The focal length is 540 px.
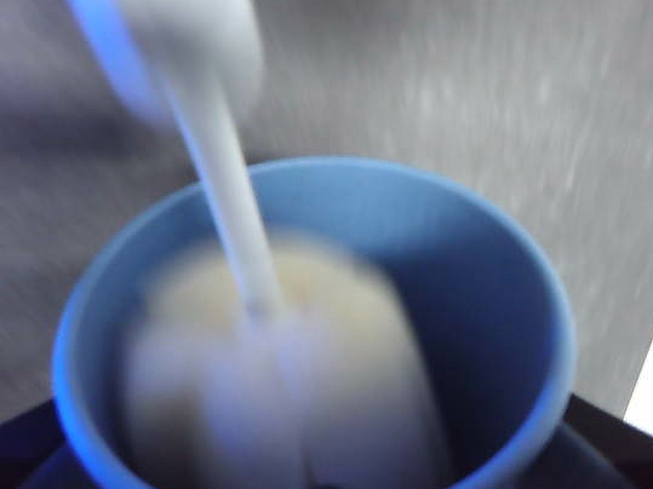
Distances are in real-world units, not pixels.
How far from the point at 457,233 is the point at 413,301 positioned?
0.024 meters

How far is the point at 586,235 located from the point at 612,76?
0.125 meters

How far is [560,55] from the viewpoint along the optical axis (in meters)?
0.317

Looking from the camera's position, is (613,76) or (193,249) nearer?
(193,249)

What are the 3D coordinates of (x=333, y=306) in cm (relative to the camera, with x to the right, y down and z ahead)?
(0.1, 1.2, 10.3)

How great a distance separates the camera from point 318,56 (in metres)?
0.200

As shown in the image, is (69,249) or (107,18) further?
(69,249)

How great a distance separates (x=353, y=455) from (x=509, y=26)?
9.90 inches

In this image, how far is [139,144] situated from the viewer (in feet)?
0.541

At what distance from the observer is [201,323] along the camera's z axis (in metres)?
0.100

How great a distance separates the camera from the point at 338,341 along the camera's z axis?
0.319ft

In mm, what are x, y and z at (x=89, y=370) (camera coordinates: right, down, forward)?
(-36, 19, 84)

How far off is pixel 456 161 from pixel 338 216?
0.584 feet

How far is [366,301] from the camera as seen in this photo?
0.342 ft

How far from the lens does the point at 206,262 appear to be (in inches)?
4.36

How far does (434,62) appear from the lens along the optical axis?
0.804 ft

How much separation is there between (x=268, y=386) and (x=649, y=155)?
487mm

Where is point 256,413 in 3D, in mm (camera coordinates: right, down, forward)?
(-11, 28, 89)

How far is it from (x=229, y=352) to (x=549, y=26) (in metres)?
0.282

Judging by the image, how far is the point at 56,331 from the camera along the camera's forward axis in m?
0.166

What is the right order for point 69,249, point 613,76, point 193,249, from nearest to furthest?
1. point 193,249
2. point 69,249
3. point 613,76

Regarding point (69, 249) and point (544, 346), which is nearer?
point (544, 346)

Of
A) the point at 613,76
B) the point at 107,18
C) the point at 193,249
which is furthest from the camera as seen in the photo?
the point at 613,76
